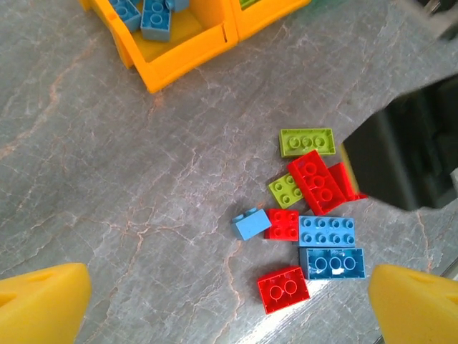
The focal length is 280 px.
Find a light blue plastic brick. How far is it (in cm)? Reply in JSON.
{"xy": [252, 222], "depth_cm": 27.7}
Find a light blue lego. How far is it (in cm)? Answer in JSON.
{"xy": [156, 17], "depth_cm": 32.2}
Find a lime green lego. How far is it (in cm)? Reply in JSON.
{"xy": [298, 142], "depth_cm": 32.8}
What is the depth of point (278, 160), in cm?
33.0
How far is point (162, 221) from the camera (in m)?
0.29
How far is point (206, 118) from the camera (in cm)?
32.8
